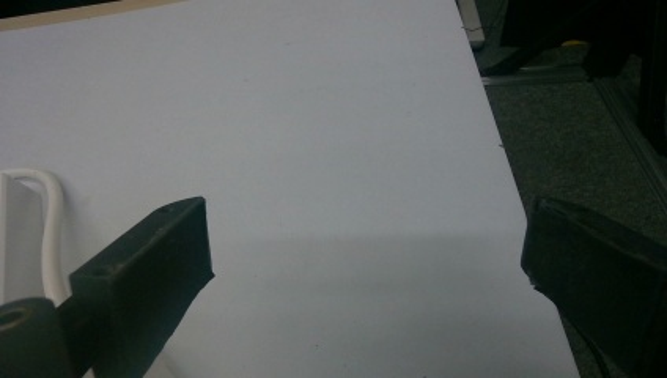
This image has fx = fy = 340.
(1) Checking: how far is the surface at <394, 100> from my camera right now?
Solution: Close to 0.278 meters.
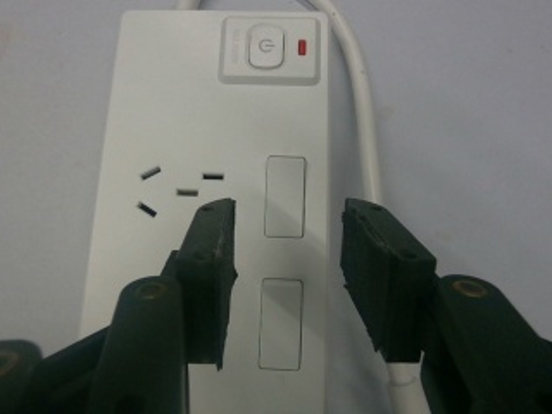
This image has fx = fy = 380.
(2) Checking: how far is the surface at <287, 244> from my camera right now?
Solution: Close to 0.132 meters.
